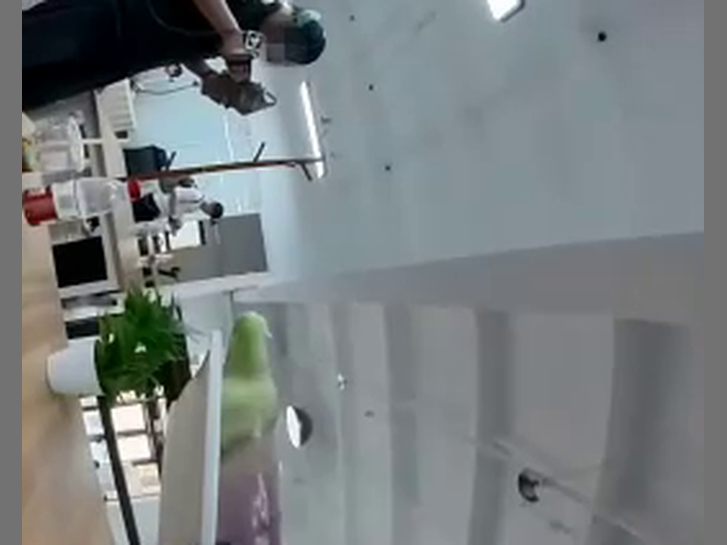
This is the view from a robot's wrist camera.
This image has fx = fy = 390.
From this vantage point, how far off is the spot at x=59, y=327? Close to 1.9 feet.
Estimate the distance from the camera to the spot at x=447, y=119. Around 12.5 feet.
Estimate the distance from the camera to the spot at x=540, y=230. Estimated at 10.1 feet.
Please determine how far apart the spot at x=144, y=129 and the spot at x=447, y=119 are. Just about 12.1 feet.
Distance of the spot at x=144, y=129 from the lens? It's about 15.1 feet away.
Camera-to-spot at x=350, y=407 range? Estimated at 18.8 feet.
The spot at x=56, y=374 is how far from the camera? Its depth is about 1.6 feet.
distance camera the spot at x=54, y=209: 1.5 feet.
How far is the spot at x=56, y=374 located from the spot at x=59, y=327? 0.5 feet or so.
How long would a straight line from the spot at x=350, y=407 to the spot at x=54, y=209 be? That's roughly 18.7 feet.
